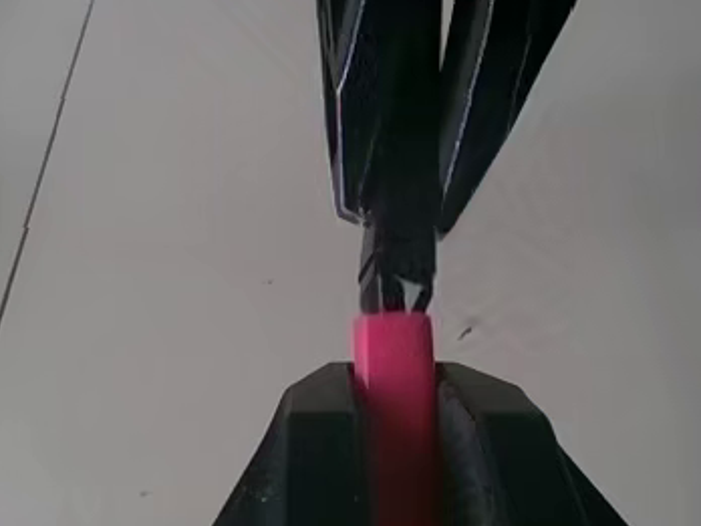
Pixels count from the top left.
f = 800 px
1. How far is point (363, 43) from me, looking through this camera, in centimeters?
11.5cm.
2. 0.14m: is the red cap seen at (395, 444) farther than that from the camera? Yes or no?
No.
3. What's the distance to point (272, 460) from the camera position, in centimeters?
7.3cm.
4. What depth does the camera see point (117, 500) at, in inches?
8.1in.
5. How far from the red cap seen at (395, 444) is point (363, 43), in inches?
2.3in.
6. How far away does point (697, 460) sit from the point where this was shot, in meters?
0.195m.
